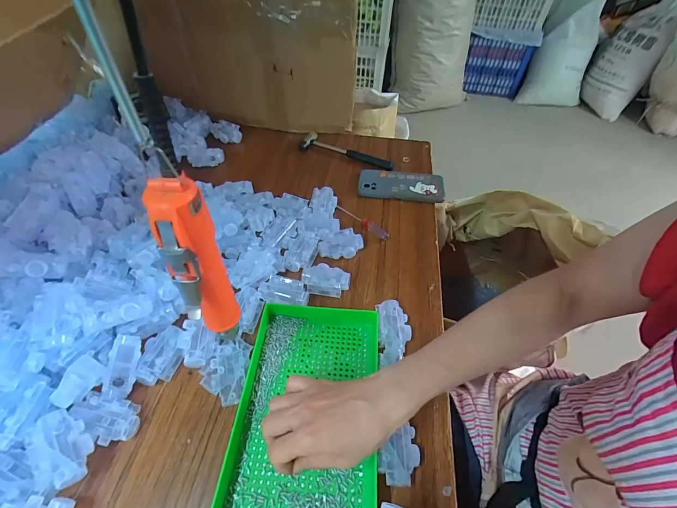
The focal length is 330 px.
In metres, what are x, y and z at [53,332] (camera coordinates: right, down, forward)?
(-0.302, 0.083, 0.354)

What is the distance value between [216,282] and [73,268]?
0.298 metres

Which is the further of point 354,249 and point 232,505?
point 354,249

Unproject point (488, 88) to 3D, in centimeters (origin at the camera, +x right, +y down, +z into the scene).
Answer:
(91.0, -100.9, 203.3)

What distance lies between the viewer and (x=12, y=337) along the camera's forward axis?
35.1cm

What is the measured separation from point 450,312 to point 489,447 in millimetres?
857

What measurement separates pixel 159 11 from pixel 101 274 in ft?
1.722

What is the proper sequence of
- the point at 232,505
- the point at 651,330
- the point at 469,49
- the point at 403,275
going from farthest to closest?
the point at 469,49
the point at 403,275
the point at 232,505
the point at 651,330

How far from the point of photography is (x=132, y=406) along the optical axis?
37.4 centimetres

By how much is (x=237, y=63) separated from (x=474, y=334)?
682 millimetres

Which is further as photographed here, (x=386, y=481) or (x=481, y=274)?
(x=481, y=274)

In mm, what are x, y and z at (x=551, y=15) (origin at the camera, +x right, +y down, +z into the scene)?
(1054, -1180, 1655)

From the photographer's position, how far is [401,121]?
1057mm

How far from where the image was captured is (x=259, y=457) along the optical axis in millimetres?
346

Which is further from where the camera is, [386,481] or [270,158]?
[270,158]

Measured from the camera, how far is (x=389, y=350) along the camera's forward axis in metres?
0.414

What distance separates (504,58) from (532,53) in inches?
5.60

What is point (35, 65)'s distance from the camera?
550mm

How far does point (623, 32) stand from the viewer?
5.717 ft

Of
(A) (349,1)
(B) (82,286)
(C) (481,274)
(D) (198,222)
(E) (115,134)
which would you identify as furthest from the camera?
(C) (481,274)

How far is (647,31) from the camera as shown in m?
1.653

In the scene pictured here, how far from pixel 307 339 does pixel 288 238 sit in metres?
0.180

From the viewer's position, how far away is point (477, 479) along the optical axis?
0.437 metres
